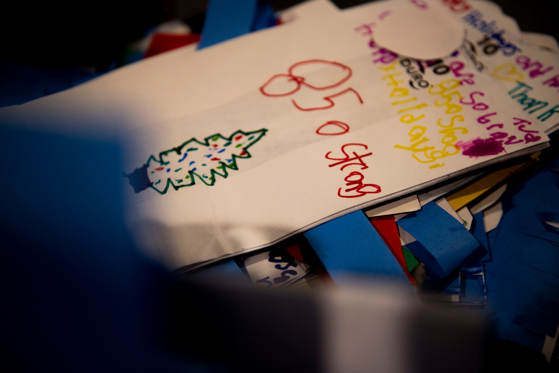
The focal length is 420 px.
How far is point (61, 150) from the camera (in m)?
0.270
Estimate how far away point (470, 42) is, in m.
0.312
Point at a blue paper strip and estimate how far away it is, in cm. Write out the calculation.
Position in the image: (353, 248)
Edge pixels: (309, 230), (406, 277)
Span in pixels = √((406 − 309)² + (277 − 230)²) = 108 px
Actual span ≈ 5.9 cm
Depth = focal length × actual span ÷ span in pixels = 420 × 5.9 ÷ 108 = 22.9 cm
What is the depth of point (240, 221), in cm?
23.6
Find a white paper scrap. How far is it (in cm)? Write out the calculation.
Position in the image: (274, 270)
Edge pixels: (246, 268), (308, 271)
Span in pixels = √((308 − 246)² + (271 − 268)²) = 62 px
Actual span ≈ 3.6 cm
Depth = focal length × actual span ÷ span in pixels = 420 × 3.6 ÷ 62 = 24.4 cm
